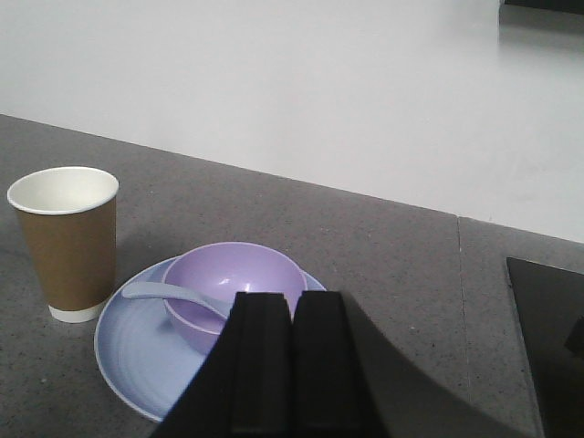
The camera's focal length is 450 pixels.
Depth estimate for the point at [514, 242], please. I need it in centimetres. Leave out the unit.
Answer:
66.2
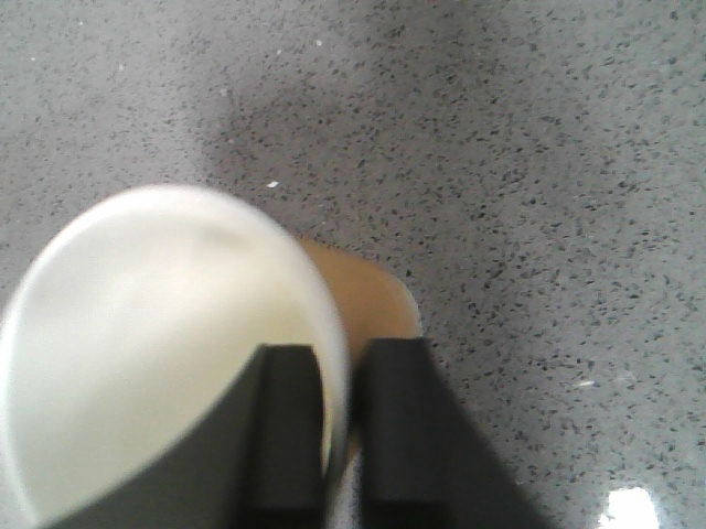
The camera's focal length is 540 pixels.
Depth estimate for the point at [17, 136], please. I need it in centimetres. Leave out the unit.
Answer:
31.4
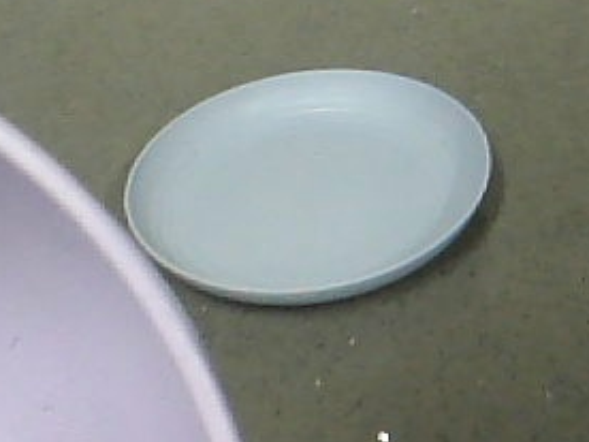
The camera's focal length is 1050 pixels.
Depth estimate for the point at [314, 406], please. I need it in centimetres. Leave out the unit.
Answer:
52.6
